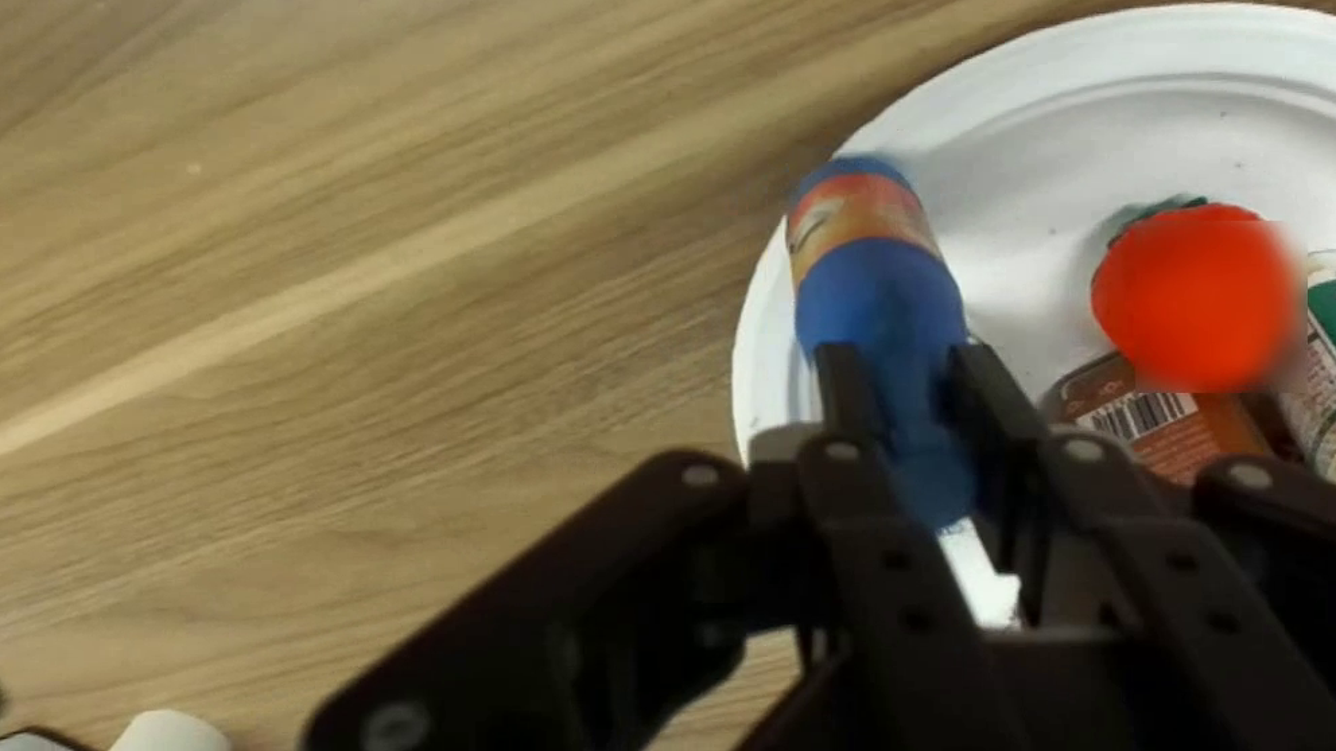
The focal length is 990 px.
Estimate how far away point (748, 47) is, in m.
0.25
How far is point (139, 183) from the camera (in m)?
0.28
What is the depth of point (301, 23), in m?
0.26
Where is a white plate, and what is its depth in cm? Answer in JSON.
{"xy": [1278, 109], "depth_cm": 23.6}
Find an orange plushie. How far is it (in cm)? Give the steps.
Position in the image: (1193, 287)
Edges: (1142, 219), (1262, 380)
Span in the image = sqrt((1262 - 1142)^2 + (380 - 219)^2) = 201 px
Real span: about 4.6 cm
Depth = focal length * real span / span in the image = 990 * 4.6 / 201 = 22.7 cm
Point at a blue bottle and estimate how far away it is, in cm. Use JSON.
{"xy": [877, 287], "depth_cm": 18.2}
